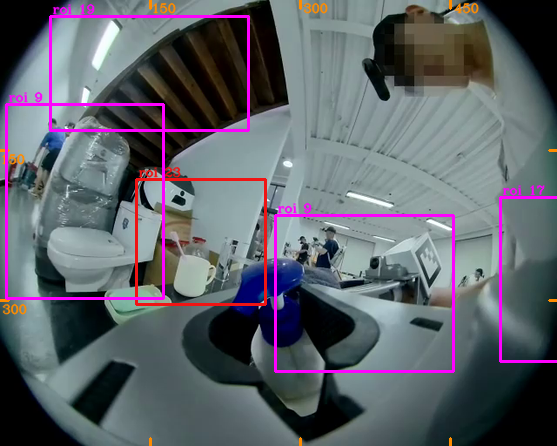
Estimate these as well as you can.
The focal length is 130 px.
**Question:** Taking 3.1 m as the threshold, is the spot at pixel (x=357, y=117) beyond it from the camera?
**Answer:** No

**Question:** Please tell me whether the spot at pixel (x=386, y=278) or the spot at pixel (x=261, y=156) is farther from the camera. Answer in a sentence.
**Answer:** Between the spot at pixel (x=386, y=278) and the spot at pixel (x=261, y=156), the object deeper in the scene is the spot at pixel (x=261, y=156).

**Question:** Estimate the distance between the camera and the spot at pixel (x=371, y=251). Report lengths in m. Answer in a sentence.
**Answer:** Seen from the camera, the spot at pixel (x=371, y=251) lies at a depth of 4.26 m.

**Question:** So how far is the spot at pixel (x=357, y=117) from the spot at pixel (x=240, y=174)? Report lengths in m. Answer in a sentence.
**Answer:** Measured point to point, the spot at pixel (x=357, y=117) and the spot at pixel (x=240, y=174) are 1.74 m apart.

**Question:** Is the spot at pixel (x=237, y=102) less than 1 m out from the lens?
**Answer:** No

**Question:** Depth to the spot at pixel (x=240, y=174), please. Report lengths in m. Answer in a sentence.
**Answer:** The spot at pixel (x=240, y=174) lies at roughly 1.38 m from the camera.

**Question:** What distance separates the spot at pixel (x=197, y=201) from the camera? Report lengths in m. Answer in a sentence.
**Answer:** Relative to the camera, the spot at pixel (x=197, y=201) sits at a depth of 1.37 m.

